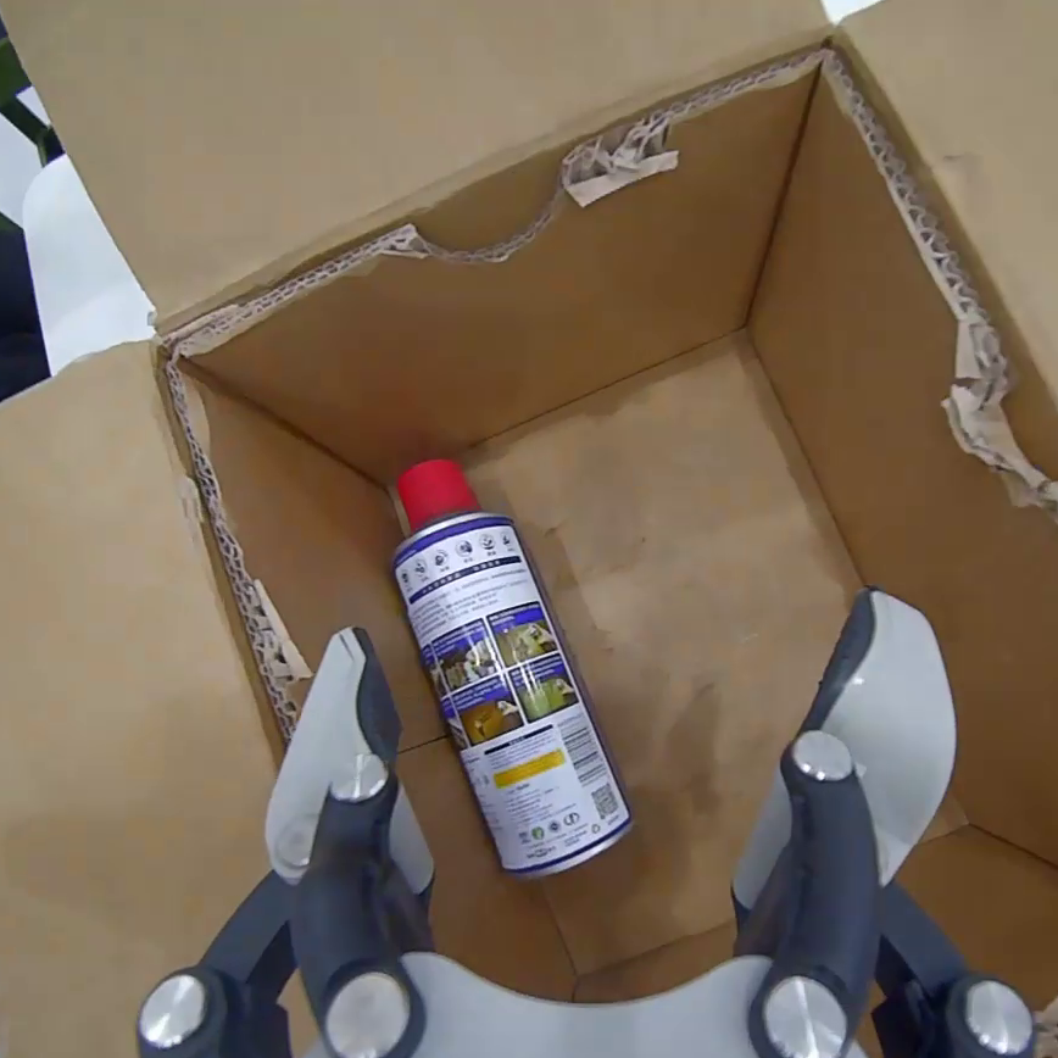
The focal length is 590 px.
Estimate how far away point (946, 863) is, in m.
0.264
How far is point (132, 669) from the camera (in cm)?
16.1
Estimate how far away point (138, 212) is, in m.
0.160
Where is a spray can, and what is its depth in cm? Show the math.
Pixel: (510, 694)
Endpoints: (419, 465), (578, 865)
Size in the image = sqrt((578 - 419)^2 + (865 - 465)^2) = 430 px
Actual size: about 19.4 cm
Depth = focal length * actual size / size in the image = 590 * 19.4 / 430 = 26.6 cm
